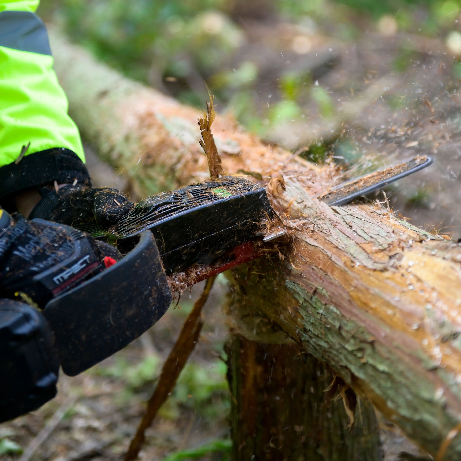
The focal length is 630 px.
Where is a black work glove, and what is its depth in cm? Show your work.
Location: (82, 206)
Edge pixels: (35, 206), (132, 206)
Size in the image = 132 - 35 = 97 px
Actual size ≈ 12.9 cm
Depth = focal length × actual size / size in the image = 630 × 12.9 / 97 = 83.8 cm
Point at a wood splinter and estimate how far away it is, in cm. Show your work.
Location: (210, 140)
Edge pixels: (208, 93), (215, 179)
Size in the image = √((215 - 208)² + (179 - 93)²) = 86 px
Actual size ≈ 12.1 cm
Depth = focal length × actual size / size in the image = 630 × 12.1 / 86 = 88.6 cm
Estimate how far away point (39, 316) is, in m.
0.624
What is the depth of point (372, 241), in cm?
74.9
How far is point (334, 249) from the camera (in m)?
0.760
